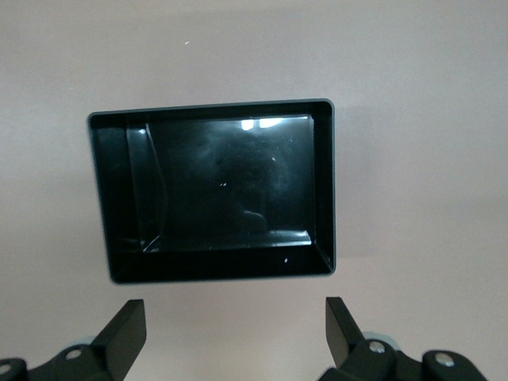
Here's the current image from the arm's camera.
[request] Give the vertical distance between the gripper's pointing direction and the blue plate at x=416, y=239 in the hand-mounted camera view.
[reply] I can't find the blue plate in this picture.
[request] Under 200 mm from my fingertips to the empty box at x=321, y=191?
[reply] no
